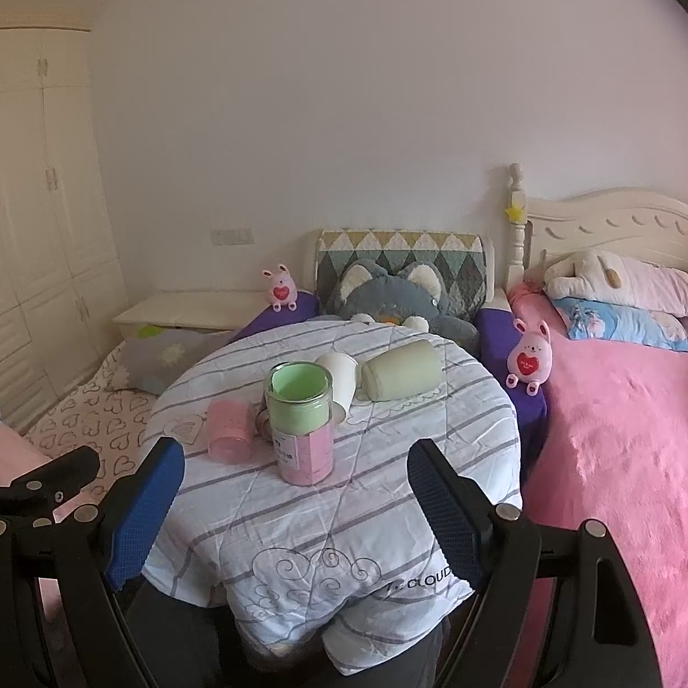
If the arm picks up the pink cup at 229,432 and sets it down on the pale green cup at 402,369, is its sideways motion in the image rightward?
(1) yes
(2) no
(1) yes
Turn this picture upside down. Is the white cup at 341,377 then on the right or left of the pink cup at 229,432?
(1) left
(2) right
(1) left
